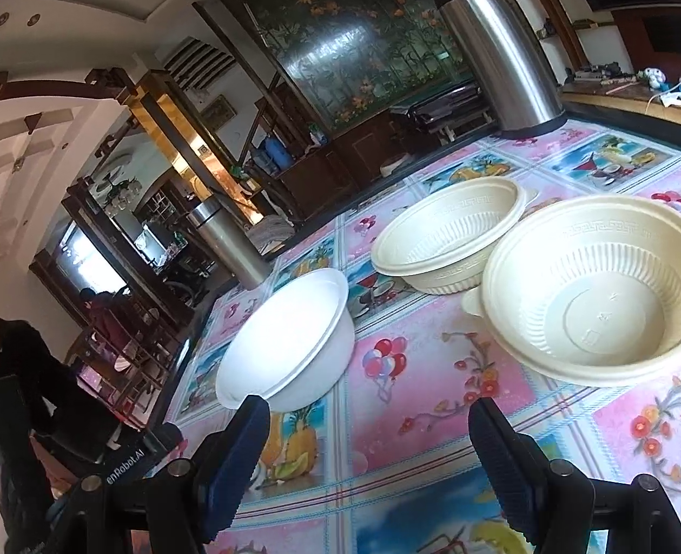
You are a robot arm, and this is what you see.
Please report the distance between the lens and the white bowl at (286, 340). Round it. Say it as you would aloud.
One foot.

Assess if pixel (355, 67) is at a larger distance from the camera than pixel (245, 221). (yes/no)
No.

Guess how far pixel (383, 102) is from the lens. Round it. Say it as you would aloud.
Ten feet.

how far away is pixel (291, 153) from the camera in this shot
Round it. Say it as you would aloud.
Ten feet.

Work out how far the white bowl at (286, 340) is from pixel (291, 153). Round it. Say it as you would aloud.
Ten feet.

distance camera pixel (316, 209)
Round it. Say it as you would aloud.
Seven feet.

Pixel (120, 371) nearer to the lens than pixel (625, 451)? (yes/no)
No.

